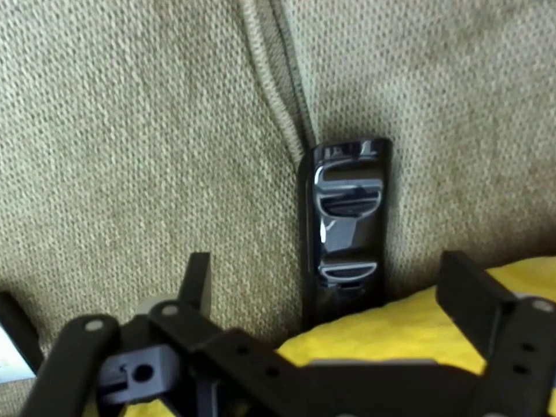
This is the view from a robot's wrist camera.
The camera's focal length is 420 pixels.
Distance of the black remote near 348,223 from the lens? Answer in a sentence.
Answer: From where the picture was taken, the black remote near 348,223 is about 0.215 meters away.
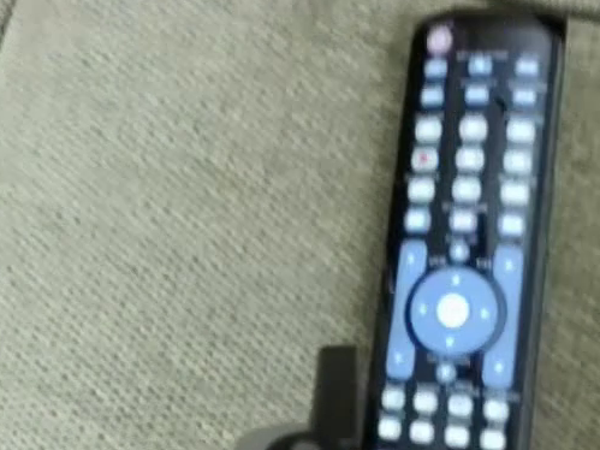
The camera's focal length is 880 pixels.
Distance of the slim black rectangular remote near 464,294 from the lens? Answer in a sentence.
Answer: From where the picture was taken, the slim black rectangular remote near 464,294 is about 0.259 meters away.
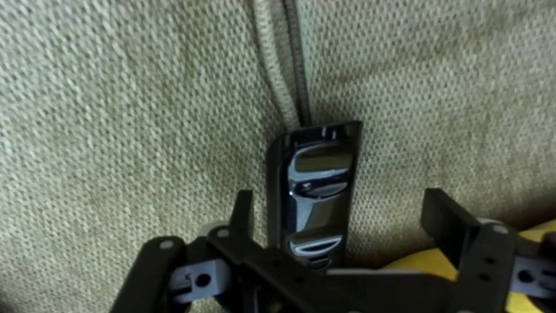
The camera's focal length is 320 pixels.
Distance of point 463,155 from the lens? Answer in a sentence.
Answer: From where the picture was taken, point 463,155 is about 0.165 meters away.
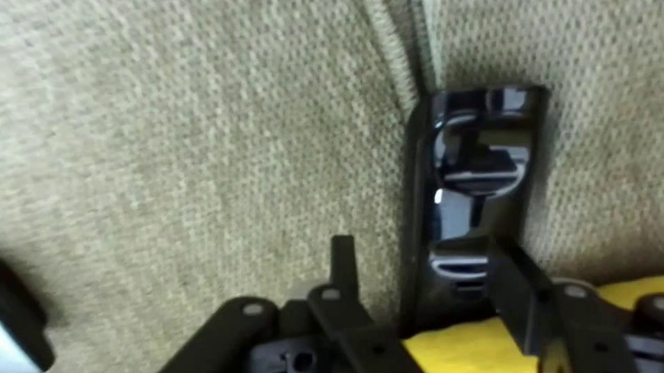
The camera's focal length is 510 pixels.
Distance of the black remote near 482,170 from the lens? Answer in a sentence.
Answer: From where the picture was taken, the black remote near 482,170 is about 0.173 meters away.
